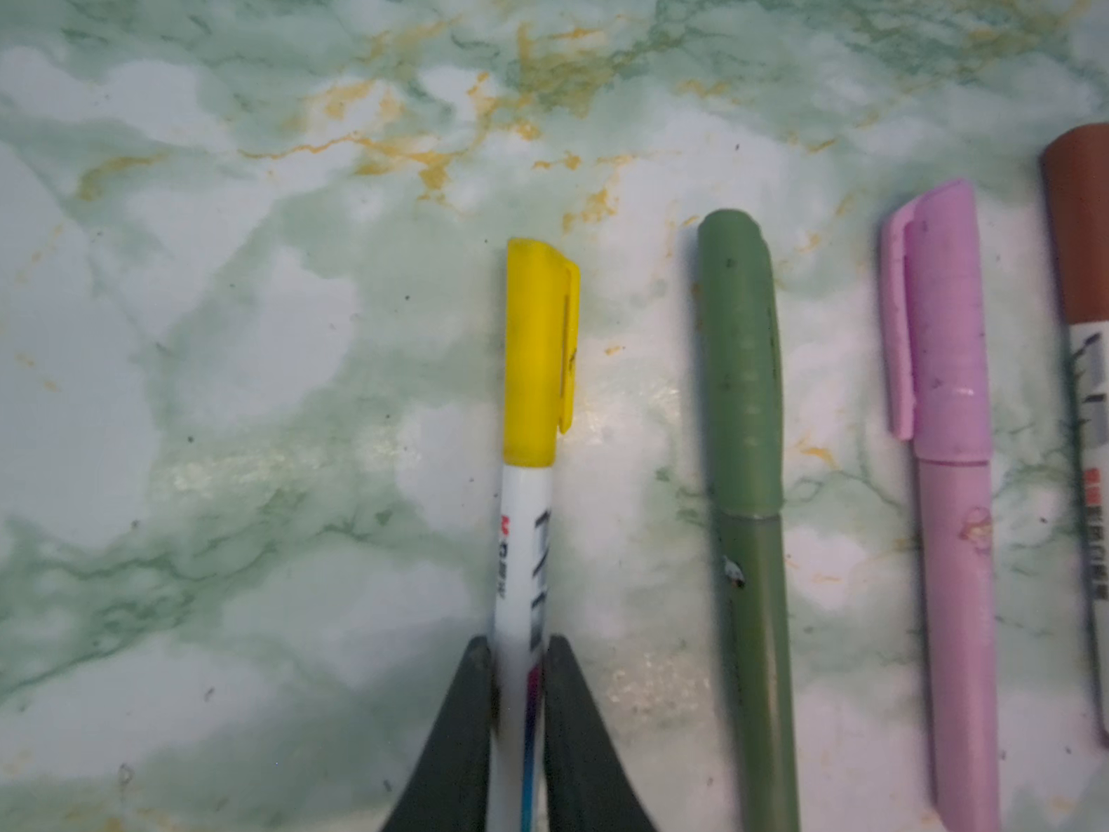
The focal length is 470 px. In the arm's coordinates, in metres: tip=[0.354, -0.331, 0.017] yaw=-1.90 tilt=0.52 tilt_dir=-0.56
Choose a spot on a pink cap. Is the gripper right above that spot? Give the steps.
Pink cap: pixel (931, 243)
Spot straight below the gripper: (510, 662)
Gap right in the picture ≈ 0.091 m
Gap up in the picture ≈ 0.081 m
Picture right, in the arm's axes = (cos(yaw), sin(yaw)) = (cos(-1.90), sin(-1.90)) = (-0.323, -0.946)
Picture up, in the arm's axes = (-sin(yaw), cos(yaw)) = (0.946, -0.323)
Move = gap right * picture right + gap up * picture up = 0.091 * (-0.323, -0.946) + 0.081 * (0.946, -0.323) = (0.047, -0.112) m
New position = tip + move = (0.354, -0.331) + (0.047, -0.112) = (0.401, -0.443) m
Length of the move = sqrt(0.047^2 + (-0.112)^2) = 0.121 m
Lined up (within 0.02 m)? 0.121 >= 0.02, so no
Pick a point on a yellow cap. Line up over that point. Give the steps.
Yellow cap: pixel (543, 276)
Spot straight below the gripper: (510, 662)
Gap right in the picture ≈ 0.005 m
Gap up in the picture ≈ 0.070 m
Picture right, in the arm's axes = (cos(yaw), sin(yaw)) = (cos(-1.90), sin(-1.90)) = (-0.323, -0.946)
Picture up, in the arm's axes = (-sin(yaw), cos(yaw)) = (0.946, -0.323)
Move = gap right * picture right + gap up * picture up = 0.005 * (-0.323, -0.946) + 0.070 * (0.946, -0.323) = (0.065, -0.027) m
New position = tip + move = (0.354, -0.331) + (0.065, -0.027) = (0.419, -0.358) m
Length of the move = sqrt(0.065^2 + (-0.027)^2) = 0.070 m
Lined up to begin with (within 0.02 m)? 0.070 >= 0.02, so no
